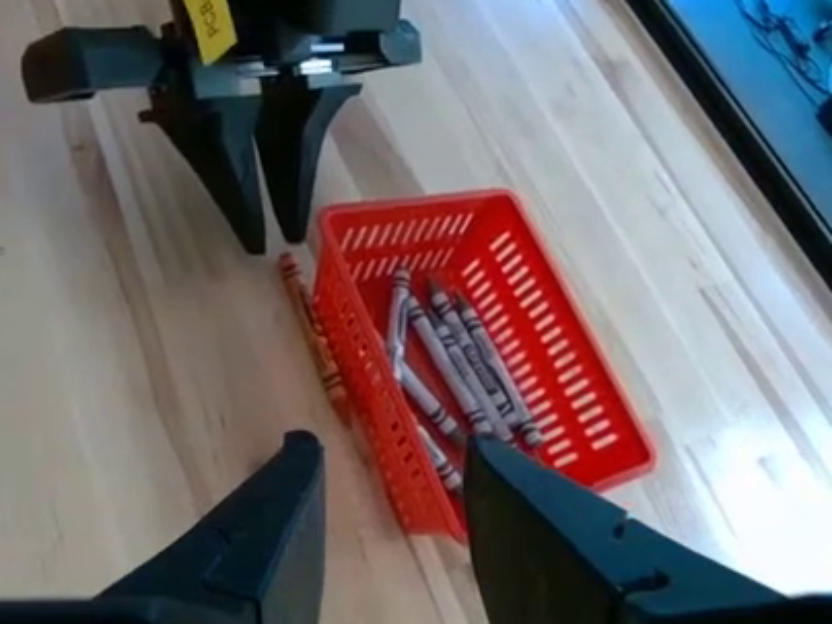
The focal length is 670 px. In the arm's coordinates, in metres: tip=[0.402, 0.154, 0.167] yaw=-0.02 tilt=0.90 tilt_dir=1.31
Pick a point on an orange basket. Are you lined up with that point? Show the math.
Orange basket: at (460, 235)
Spot straight below the gripper: (235, 607)
Offset right in the image ≈ 0.099 m
Offset up in the image ≈ 0.185 m
Image right, in the arm's axes = (cos(yaw), sin(yaw)) = (cos(-0.02), sin(-0.02)) = (1.000, -0.020)
Image up, in the arm's axes = (-sin(yaw), cos(yaw)) = (0.020, 1.000)
Move = offset right × image right + offset up × image up = 0.099 × (1.000, -0.020) + 0.185 × (0.020, 1.000) = (0.103, 0.183) m
New position = tip + move = (0.402, 0.154) + (0.103, 0.183) = (0.505, 0.337) m
Length of the move = √(0.103² + 0.183²) = 0.210 m
Lined up (within 0.02 m)? 0.210 ≥ 0.02, so no
